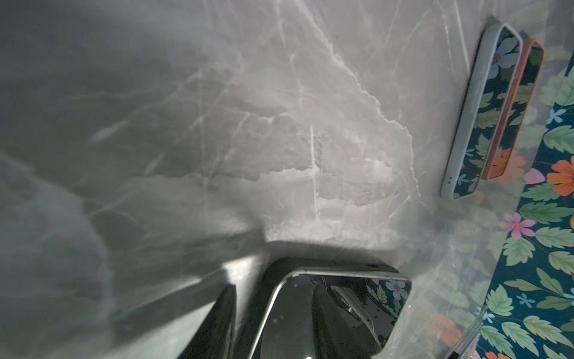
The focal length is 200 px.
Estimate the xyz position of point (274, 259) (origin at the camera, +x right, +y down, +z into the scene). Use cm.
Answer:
(-0.1, 4.1, 11.1)

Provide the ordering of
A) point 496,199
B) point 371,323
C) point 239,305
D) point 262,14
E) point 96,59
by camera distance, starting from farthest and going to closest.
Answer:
point 496,199 → point 371,323 → point 239,305 → point 262,14 → point 96,59

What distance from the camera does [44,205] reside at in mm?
59

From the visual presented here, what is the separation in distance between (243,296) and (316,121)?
95 millimetres

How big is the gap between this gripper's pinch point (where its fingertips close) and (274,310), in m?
0.02

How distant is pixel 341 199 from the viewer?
0.423ft

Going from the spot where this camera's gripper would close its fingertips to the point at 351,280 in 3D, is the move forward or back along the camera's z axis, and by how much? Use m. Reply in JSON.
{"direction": "forward", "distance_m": 0.053}

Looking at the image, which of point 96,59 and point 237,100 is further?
point 237,100

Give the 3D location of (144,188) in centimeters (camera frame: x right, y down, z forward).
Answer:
(-4.7, 0.2, 7.1)

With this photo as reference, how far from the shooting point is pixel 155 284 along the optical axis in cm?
8.1

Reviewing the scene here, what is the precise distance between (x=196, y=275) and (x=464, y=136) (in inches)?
9.81

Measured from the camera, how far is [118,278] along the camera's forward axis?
74mm

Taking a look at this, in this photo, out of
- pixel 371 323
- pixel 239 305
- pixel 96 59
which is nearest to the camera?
pixel 96 59

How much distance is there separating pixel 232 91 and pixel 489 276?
70.6 centimetres

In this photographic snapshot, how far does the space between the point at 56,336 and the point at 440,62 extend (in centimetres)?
25.7

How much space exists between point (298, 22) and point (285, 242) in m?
0.10

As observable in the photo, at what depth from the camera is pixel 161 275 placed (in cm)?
8.1

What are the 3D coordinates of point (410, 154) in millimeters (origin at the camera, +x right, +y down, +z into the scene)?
(108, -21, 161)

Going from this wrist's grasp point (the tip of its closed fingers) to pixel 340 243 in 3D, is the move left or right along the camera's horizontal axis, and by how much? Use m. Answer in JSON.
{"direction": "right", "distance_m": 0.046}

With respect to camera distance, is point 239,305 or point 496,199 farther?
point 496,199

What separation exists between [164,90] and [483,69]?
253 mm

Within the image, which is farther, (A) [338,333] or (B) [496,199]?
(B) [496,199]

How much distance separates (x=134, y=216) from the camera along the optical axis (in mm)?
72

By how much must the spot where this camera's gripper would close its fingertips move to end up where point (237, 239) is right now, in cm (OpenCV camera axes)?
(-1.8, -2.5, 0.2)

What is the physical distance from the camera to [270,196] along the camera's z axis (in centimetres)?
10.0

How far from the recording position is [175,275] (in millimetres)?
84

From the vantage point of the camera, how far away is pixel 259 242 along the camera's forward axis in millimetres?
103
